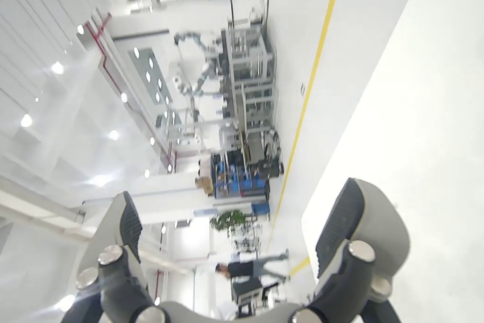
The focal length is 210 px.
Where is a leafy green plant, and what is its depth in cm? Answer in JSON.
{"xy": [224, 220], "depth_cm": 640.7}
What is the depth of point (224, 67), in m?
3.845
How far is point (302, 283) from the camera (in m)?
3.451
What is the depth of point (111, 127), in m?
5.972
